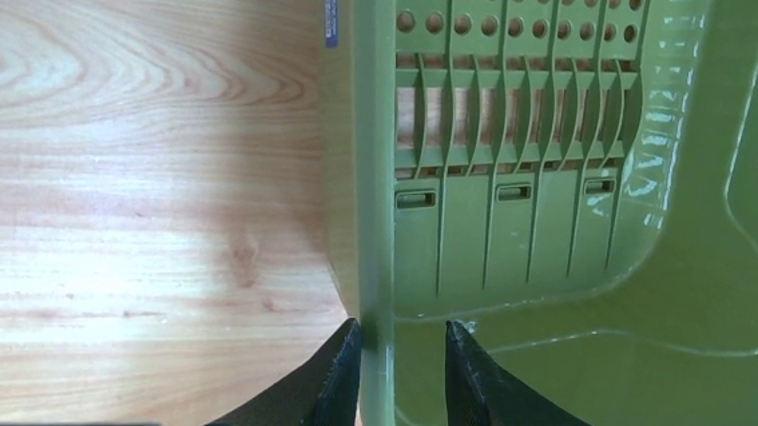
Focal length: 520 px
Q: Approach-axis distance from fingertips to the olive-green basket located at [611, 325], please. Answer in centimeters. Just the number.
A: 10.2
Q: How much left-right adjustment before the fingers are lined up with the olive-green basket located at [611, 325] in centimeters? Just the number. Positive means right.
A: 13.0
